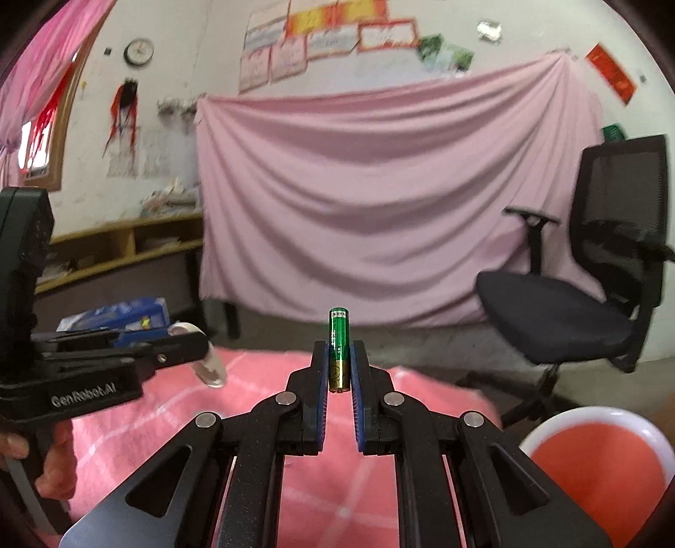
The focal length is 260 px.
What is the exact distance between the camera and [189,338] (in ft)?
0.449

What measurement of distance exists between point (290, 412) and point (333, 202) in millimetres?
944

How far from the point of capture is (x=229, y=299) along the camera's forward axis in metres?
1.183

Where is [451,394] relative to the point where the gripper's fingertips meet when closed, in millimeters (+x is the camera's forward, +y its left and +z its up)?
(132, -136, -96)

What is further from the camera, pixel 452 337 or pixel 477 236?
pixel 452 337

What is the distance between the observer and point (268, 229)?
1057 mm

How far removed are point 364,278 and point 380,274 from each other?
6.3 cm

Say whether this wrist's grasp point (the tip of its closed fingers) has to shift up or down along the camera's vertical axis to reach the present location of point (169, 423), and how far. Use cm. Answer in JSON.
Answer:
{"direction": "down", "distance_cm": 10.4}

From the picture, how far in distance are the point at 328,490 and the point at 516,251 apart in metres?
0.930

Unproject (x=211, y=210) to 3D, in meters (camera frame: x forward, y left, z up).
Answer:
(1.064, 0.568, 0.329)

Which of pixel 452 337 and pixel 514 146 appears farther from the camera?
pixel 452 337

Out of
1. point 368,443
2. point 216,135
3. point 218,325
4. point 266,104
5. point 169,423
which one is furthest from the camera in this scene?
point 218,325

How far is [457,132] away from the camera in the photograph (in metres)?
0.758

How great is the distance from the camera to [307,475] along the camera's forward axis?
162 millimetres

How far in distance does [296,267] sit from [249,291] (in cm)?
26.1

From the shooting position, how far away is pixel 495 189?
2.494 feet

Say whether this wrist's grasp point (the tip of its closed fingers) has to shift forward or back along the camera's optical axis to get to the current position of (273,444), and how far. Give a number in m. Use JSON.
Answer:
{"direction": "back", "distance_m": 0.072}

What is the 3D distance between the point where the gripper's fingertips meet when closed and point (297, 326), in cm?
115.3

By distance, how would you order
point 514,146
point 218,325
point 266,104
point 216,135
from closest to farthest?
point 514,146
point 266,104
point 216,135
point 218,325

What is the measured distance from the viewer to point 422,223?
34.82 inches

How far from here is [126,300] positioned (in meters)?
0.981

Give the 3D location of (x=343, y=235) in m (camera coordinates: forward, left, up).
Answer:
(0.985, -0.032, 0.179)

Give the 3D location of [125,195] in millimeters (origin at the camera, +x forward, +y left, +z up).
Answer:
(907, 1028, 423)

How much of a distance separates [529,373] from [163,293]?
1889 mm

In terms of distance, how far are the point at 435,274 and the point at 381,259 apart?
0.210 metres

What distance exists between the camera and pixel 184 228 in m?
1.056

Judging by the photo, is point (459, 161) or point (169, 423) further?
point (459, 161)
